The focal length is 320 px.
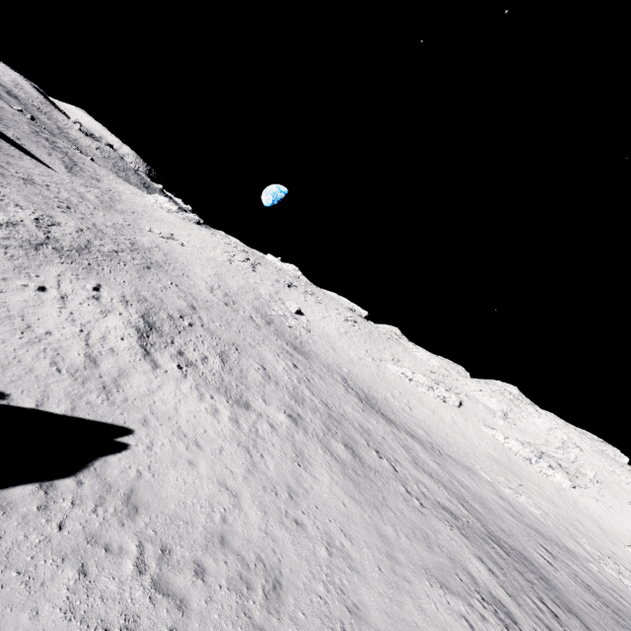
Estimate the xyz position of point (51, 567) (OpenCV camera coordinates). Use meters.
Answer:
(-5.03, 4.80, 6.01)

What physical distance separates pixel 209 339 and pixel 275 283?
105 feet

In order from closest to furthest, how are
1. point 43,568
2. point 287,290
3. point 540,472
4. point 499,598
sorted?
point 43,568
point 499,598
point 540,472
point 287,290

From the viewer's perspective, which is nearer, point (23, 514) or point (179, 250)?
point (23, 514)

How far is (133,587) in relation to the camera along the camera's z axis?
6.39 meters

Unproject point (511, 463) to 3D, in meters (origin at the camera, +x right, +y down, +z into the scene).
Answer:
(24.54, 18.61, 39.56)

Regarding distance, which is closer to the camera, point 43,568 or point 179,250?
point 43,568

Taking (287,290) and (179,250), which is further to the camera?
(287,290)

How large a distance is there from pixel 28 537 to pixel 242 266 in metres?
48.0

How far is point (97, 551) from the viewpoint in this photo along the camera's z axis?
6703 mm

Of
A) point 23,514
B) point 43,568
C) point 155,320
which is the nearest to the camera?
point 43,568

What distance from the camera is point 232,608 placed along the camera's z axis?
22.9ft

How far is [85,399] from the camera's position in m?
11.2

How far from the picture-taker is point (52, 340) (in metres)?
13.0

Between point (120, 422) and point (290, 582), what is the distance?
7.50 metres

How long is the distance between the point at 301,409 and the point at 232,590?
13.1 m

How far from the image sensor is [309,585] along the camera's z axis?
28.5ft

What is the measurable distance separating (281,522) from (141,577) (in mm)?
4802

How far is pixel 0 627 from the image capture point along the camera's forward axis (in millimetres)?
4898

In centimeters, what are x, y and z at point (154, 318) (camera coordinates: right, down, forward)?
(-1039, 22, 2034)

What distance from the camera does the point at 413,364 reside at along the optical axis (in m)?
56.9

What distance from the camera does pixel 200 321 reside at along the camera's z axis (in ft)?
80.7

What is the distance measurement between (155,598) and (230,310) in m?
28.4
